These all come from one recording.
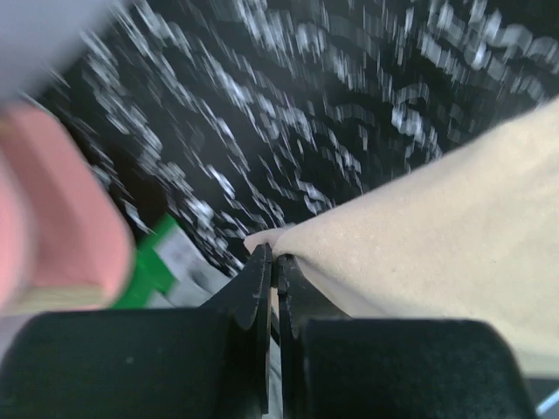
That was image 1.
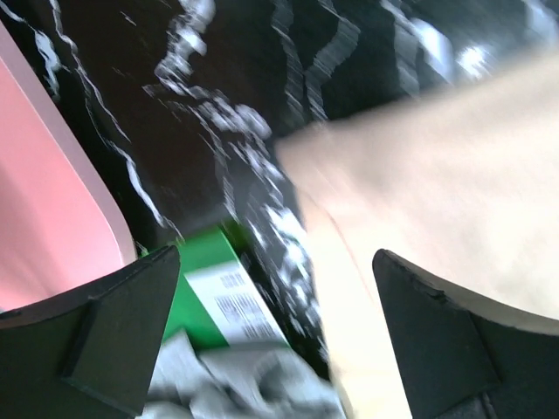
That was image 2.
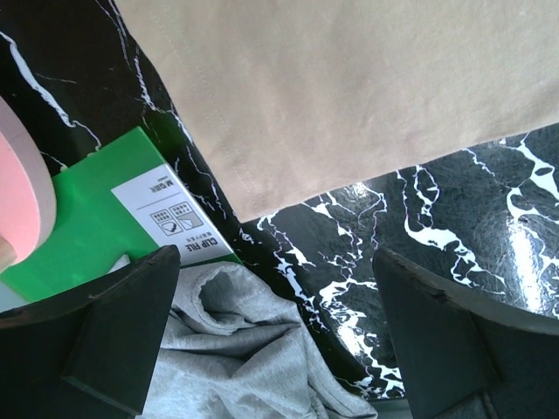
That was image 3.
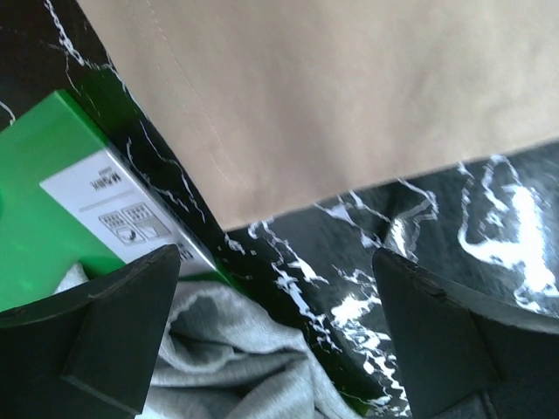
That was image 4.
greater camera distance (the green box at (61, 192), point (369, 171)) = The green box at (61, 192).
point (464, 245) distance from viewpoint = 14.5 centimeters.
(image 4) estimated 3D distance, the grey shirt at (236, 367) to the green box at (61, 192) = 12.0 centimeters.
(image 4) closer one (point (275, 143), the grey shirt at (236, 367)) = Point (275, 143).
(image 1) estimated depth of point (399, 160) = 45.6 centimeters.
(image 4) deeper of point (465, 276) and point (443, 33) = Point (465, 276).
